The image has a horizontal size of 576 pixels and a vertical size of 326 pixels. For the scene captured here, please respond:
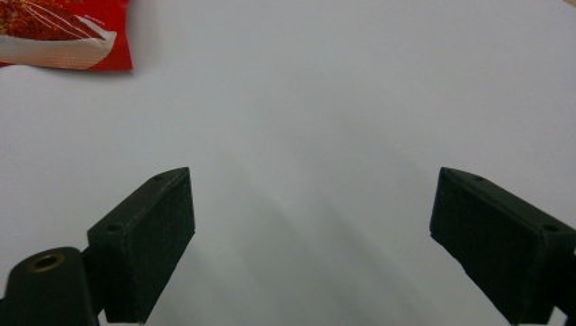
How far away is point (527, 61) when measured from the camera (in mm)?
222

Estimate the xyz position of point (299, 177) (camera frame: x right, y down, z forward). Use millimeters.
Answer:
(6, 7, 148)

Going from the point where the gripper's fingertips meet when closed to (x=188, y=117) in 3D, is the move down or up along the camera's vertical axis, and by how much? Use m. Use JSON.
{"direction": "up", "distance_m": 0.031}

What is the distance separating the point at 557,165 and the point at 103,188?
249 millimetres

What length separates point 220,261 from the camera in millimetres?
124

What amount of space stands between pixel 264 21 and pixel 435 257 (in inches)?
7.06

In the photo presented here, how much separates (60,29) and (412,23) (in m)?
0.230

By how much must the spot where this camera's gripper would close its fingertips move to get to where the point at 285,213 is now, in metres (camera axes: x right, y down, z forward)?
(-0.009, 0.017, 0.026)

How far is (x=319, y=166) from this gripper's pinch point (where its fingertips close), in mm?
42

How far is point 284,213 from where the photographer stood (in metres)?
0.138

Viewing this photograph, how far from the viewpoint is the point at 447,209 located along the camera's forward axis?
8.8 centimetres

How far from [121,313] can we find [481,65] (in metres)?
0.253

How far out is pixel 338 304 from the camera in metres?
0.122

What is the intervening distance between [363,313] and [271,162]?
80 mm

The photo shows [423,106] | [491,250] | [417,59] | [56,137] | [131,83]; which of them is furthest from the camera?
[417,59]

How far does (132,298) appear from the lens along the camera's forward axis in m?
0.065

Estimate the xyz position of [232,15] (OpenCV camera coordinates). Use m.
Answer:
(-0.038, -0.102, 0.203)

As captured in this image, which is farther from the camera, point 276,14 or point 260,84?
point 276,14

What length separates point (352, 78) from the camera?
0.618 feet

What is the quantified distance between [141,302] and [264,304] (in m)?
0.062

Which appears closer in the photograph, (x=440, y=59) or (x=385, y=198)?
(x=385, y=198)

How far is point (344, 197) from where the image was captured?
0.147 meters

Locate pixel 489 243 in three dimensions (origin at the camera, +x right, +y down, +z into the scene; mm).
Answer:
(51, 20, 73)

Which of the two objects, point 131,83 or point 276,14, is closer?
point 131,83

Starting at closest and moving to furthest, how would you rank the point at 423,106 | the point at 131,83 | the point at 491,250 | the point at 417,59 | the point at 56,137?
the point at 491,250 < the point at 56,137 < the point at 131,83 < the point at 423,106 < the point at 417,59

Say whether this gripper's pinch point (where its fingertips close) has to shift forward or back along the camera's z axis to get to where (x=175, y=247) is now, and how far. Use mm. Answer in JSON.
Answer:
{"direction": "back", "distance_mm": 29}

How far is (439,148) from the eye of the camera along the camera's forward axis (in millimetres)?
170
